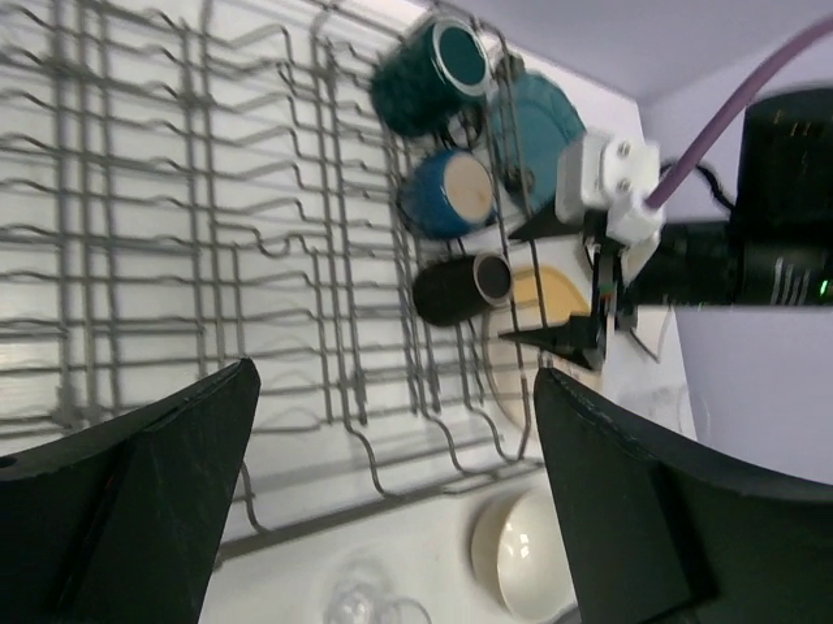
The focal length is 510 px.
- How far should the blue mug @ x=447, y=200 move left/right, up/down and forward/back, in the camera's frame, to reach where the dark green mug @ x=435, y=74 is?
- Left 1.1cm, up 11.0cm, back 0.8cm.
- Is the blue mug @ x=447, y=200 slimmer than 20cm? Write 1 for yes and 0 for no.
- 1
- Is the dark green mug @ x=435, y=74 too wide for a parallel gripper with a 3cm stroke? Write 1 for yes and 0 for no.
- 1
